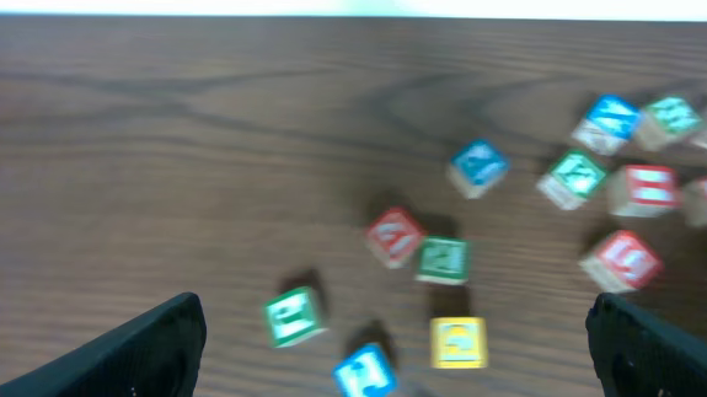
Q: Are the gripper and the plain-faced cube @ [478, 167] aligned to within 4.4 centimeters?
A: No
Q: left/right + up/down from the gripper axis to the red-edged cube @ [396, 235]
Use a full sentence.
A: The alignment correction needed for the red-edged cube @ [396, 235] in the tool frame is 0.3 centimeters to the right and 8.9 centimeters down.
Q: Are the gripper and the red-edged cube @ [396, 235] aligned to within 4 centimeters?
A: No
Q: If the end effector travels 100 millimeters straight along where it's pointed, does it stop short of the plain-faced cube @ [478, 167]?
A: Yes
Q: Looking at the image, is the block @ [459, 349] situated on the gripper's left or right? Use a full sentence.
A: To bring the tool in line with the block @ [459, 349], nudge it right.
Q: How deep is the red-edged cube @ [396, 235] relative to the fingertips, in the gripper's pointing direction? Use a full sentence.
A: The remaining forward travel before the fingers are even with the red-edged cube @ [396, 235] is 16.4 centimeters.
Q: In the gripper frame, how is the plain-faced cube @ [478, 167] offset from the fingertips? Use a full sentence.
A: In the end effector's own frame, reaching the plain-faced cube @ [478, 167] takes a move of 6.4 centimeters to the right, 5.3 centimeters down and 19.9 centimeters forward.
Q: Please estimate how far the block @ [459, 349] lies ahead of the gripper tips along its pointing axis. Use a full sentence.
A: Looking down the gripper's axis, the fingertips are behind the block @ [459, 349] by 10.7 centimeters.
